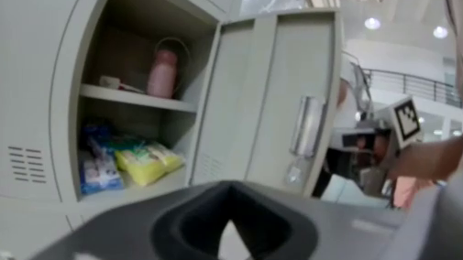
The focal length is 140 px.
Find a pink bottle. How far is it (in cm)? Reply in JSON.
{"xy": [163, 74], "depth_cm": 36.0}
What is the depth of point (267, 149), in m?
0.24
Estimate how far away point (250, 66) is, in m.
0.27
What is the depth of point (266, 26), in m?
0.25
